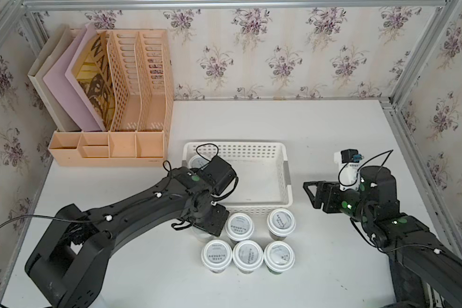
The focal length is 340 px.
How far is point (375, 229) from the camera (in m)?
0.638
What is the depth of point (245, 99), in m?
1.272
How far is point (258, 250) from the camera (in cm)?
81.4
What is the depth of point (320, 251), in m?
0.878
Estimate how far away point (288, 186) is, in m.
0.919
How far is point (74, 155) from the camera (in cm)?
100.2
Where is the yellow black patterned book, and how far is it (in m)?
(101, 97), 1.036 m
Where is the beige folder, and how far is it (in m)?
(59, 114), 0.963 m
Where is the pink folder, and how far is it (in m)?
(73, 99), 0.935 m
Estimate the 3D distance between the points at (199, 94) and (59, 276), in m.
0.877
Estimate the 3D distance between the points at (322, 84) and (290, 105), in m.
0.138
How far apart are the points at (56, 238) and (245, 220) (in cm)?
49.8
